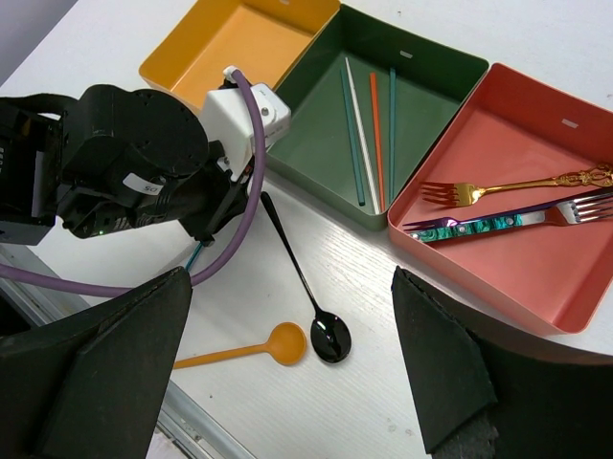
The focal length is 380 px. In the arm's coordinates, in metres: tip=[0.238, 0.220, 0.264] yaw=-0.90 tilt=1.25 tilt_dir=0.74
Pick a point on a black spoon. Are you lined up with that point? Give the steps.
Black spoon: pixel (330, 338)
Spot straight below the gripper: (348, 333)
Error right in the picture ≈ -0.017 m
Error up in the picture ≈ -0.006 m
Picture right, in the arm's axes = (cos(yaw), sin(yaw)) = (cos(-0.90), sin(-0.90)) = (0.622, -0.783)
Picture up, in the arm's axes = (-sin(yaw), cos(yaw)) = (0.783, 0.622)
Move = error right · picture right + error up · picture up = -0.017 · (0.622, -0.783) + (-0.006) · (0.783, 0.622) = (-0.015, 0.010) m
New position = tip + move = (0.238, 0.220) + (-0.015, 0.010) = (0.223, 0.230) m
Length of the move = √((-0.015)² + 0.010²) = 0.018 m
Lined up (within 0.02 m)? 0.018 < 0.02, so yes
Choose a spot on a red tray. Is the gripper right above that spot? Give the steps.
Red tray: pixel (520, 129)
Spot straight below the gripper: (348, 333)
Error right in the picture ≈ 0.194 m
Error up in the picture ≈ 0.216 m
Picture right, in the arm's axes = (cos(yaw), sin(yaw)) = (cos(-0.90), sin(-0.90)) = (0.622, -0.783)
Picture up, in the arm's axes = (-sin(yaw), cos(yaw)) = (0.783, 0.622)
Move = error right · picture right + error up · picture up = 0.194 · (0.622, -0.783) + 0.216 · (0.783, 0.622) = (0.290, -0.018) m
New position = tip + move = (0.238, 0.220) + (0.290, -0.018) = (0.528, 0.202) m
Length of the move = √(0.290² + (-0.018)²) = 0.291 m
Lined up (within 0.02 m)? 0.291 ≥ 0.02, so no
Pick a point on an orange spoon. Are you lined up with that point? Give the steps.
Orange spoon: pixel (285, 344)
Spot straight below the gripper: (348, 333)
Error right in the picture ≈ -0.064 m
Error up in the picture ≈ -0.010 m
Picture right, in the arm's axes = (cos(yaw), sin(yaw)) = (cos(-0.90), sin(-0.90)) = (0.622, -0.783)
Picture up, in the arm's axes = (-sin(yaw), cos(yaw)) = (0.783, 0.622)
Move = error right · picture right + error up · picture up = -0.064 · (0.622, -0.783) + (-0.010) · (0.783, 0.622) = (-0.048, 0.044) m
New position = tip + move = (0.238, 0.220) + (-0.048, 0.044) = (0.190, 0.264) m
Length of the move = √((-0.048)² + 0.044²) = 0.065 m
Lined up (within 0.02 m)? 0.065 ≥ 0.02, so no
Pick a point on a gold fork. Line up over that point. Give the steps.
Gold fork: pixel (452, 195)
Spot straight below the gripper: (348, 333)
Error right in the picture ≈ 0.113 m
Error up in the picture ≈ 0.141 m
Picture right, in the arm's axes = (cos(yaw), sin(yaw)) = (cos(-0.90), sin(-0.90)) = (0.622, -0.783)
Picture up, in the arm's axes = (-sin(yaw), cos(yaw)) = (0.783, 0.622)
Move = error right · picture right + error up · picture up = 0.113 · (0.622, -0.783) + 0.141 · (0.783, 0.622) = (0.181, -0.001) m
New position = tip + move = (0.238, 0.220) + (0.181, -0.001) = (0.419, 0.219) m
Length of the move = √(0.181² + (-0.001)²) = 0.181 m
Lined up already (within 0.02 m)? 0.181 ≥ 0.02, so no
